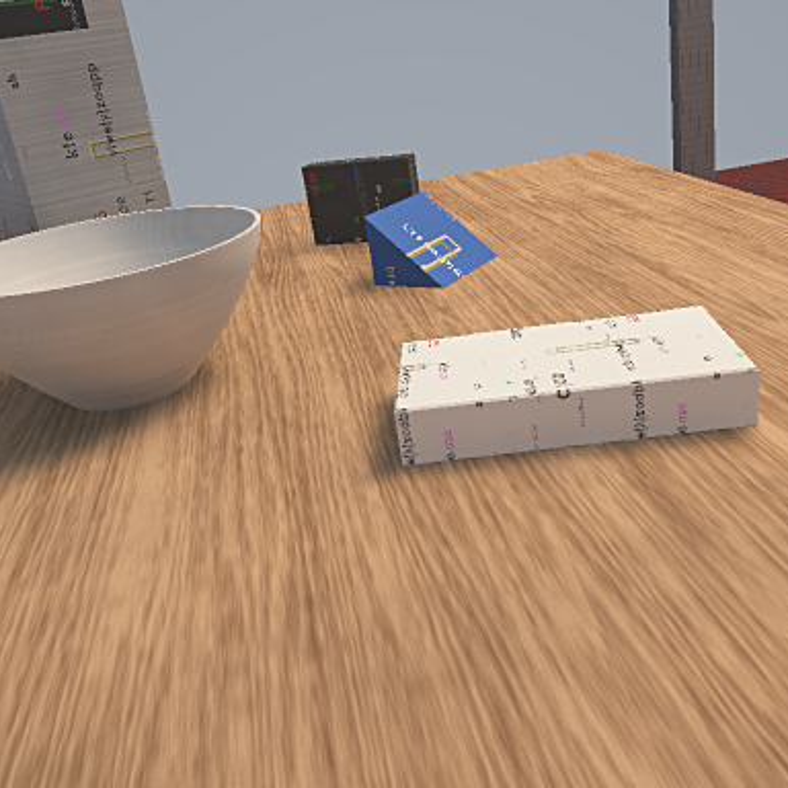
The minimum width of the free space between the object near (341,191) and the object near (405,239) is 4.6 cm.
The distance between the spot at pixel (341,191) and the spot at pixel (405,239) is 11.7 cm.
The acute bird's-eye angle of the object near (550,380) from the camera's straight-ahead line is 84°.
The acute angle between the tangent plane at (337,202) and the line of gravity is 0°.
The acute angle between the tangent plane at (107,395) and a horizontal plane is 47°.
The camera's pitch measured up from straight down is 68°.
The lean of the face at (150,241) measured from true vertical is 25°.
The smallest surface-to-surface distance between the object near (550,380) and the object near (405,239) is 13.2 cm.
